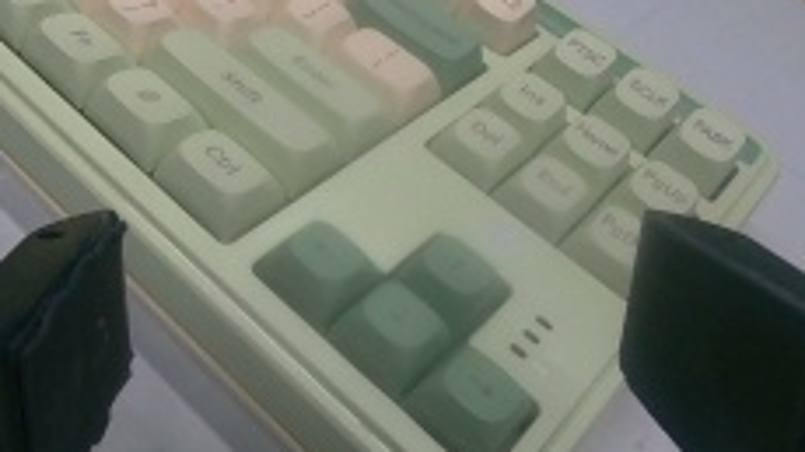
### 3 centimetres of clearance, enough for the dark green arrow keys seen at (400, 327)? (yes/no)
Yes

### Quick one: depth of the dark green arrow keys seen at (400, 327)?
The dark green arrow keys seen at (400, 327) sits about 13.7 centimetres away.

